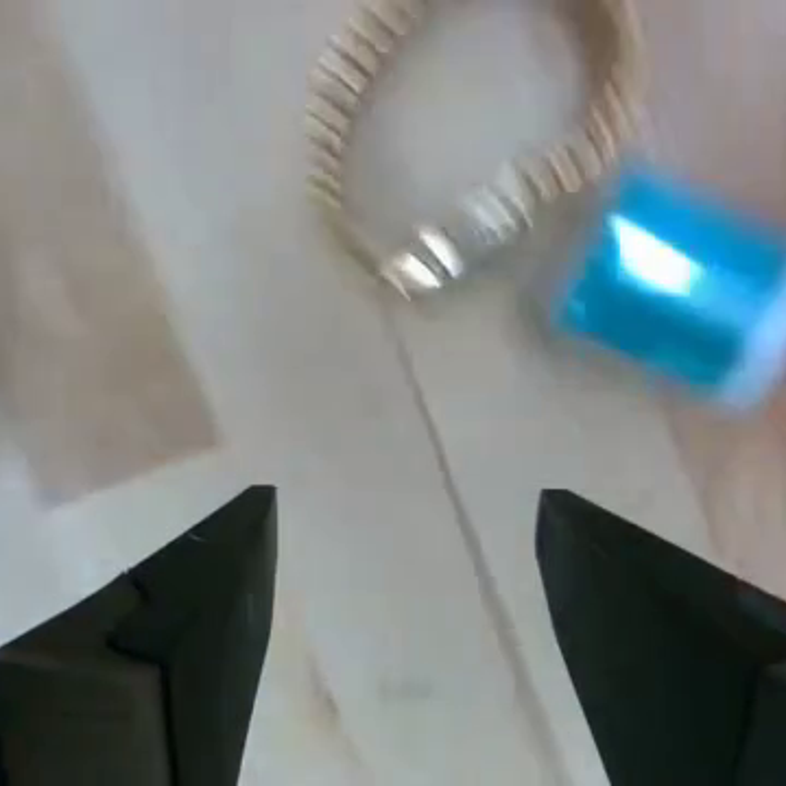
Question: How much left-right adjustment before the fingers are lined up with the little blue plug seen at column 686, row 260?
[A] right by 45 millimetres
[B] left by 45 millimetres
Answer: [A] right by 45 millimetres

Question: In the gripper's frame of reference, is the little blue plug seen at column 686, row 260 up or down from the jaws' axis, and how much?
[A] down by 36 millimetres
[B] up by 36 millimetres
Answer: [B] up by 36 millimetres

Question: How far does the arm still need to advance before the fingertips are even with the little blue plug seen at column 686, row 260?
Answer: 19 millimetres.

